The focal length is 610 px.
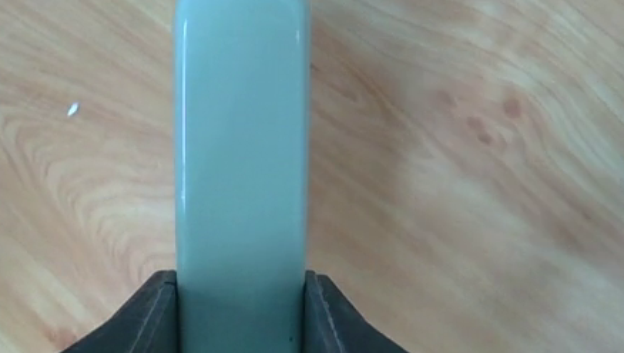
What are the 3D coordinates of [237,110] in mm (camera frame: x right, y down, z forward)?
(-15, -13, 121)

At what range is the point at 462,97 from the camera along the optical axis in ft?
0.631

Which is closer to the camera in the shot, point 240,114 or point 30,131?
point 240,114

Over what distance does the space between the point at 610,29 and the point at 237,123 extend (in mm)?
120

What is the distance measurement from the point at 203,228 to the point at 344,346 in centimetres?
4.2

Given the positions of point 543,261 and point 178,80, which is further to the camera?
point 543,261

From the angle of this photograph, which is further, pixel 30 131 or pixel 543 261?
pixel 30 131

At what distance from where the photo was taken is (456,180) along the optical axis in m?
0.194

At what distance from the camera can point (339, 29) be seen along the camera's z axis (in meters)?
0.198

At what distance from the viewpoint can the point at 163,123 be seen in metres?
0.212

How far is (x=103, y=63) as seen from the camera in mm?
215

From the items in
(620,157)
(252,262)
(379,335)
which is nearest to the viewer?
(379,335)

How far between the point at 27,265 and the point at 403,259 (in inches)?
5.61

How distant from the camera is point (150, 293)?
122 millimetres

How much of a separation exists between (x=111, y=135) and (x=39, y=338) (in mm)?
86

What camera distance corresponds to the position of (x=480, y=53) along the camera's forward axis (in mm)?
191

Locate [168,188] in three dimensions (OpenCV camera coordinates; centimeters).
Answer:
(-5.1, 0.4, 21.3)

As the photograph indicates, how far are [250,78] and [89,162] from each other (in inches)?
4.77

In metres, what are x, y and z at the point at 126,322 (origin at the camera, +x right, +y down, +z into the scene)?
(-0.033, 0.026, 0.104)

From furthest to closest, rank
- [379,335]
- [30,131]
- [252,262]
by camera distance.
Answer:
[30,131] → [252,262] → [379,335]

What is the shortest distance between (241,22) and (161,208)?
0.111m

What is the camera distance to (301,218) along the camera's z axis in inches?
4.98

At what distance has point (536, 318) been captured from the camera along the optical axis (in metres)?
0.191
